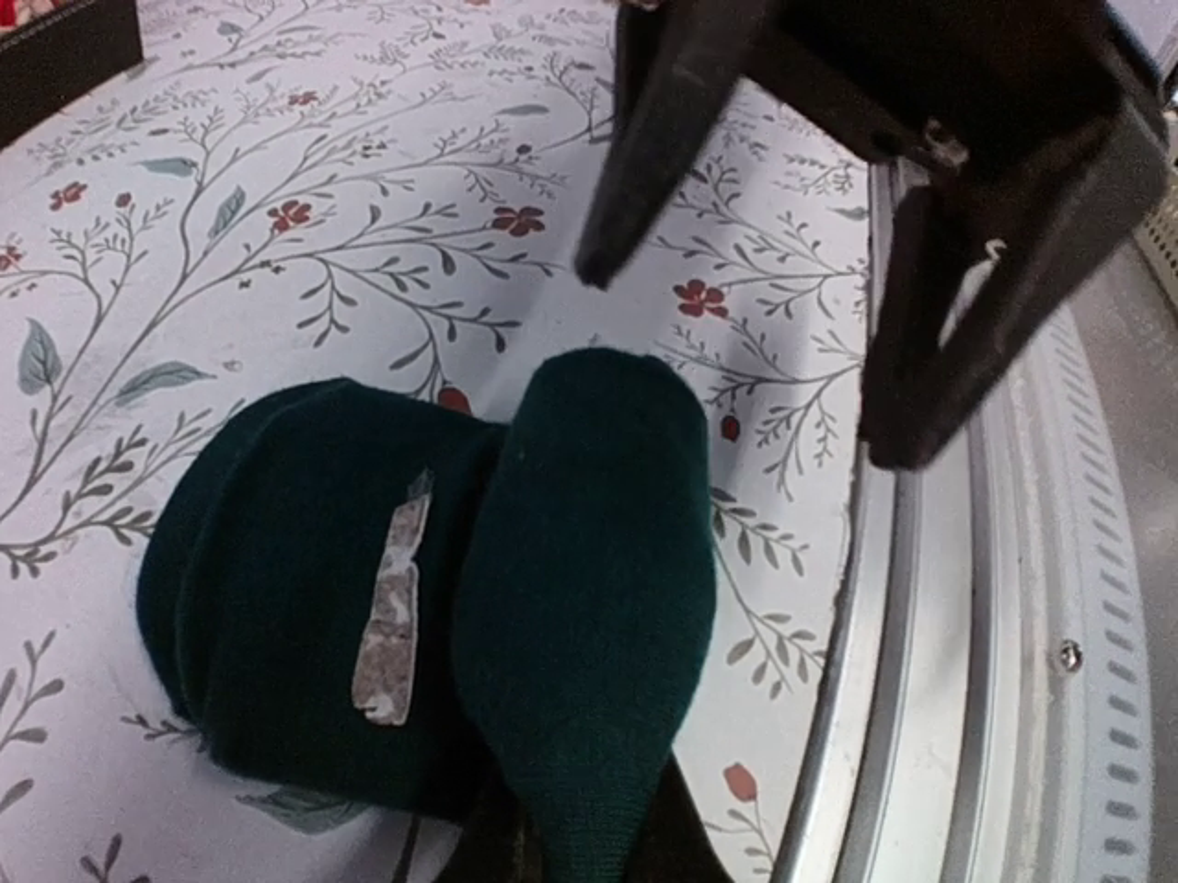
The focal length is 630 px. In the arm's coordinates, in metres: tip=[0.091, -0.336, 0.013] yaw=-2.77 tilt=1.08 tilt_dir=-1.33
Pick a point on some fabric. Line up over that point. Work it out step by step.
Fabric: pixel (586, 589)
Spot straight below the gripper: (585, 750)
Offset right in the image ≈ -0.007 m
Offset up in the image ≈ 0.018 m
Image right, in the arm's axes = (cos(yaw), sin(yaw)) = (cos(-2.77), sin(-2.77)) = (-0.932, -0.363)
Image up, in the arm's axes = (-sin(yaw), cos(yaw)) = (0.363, -0.932)
Move = offset right × image right + offset up × image up = -0.007 × (-0.932, -0.363) + 0.018 × (0.363, -0.932) = (0.013, -0.014) m
New position = tip + move = (0.091, -0.336) + (0.013, -0.014) = (0.104, -0.350) m
Length of the move = √(0.013² + (-0.014)²) = 0.019 m
Lined up already (within 0.02 m)? 0.019 < 0.02, so yes
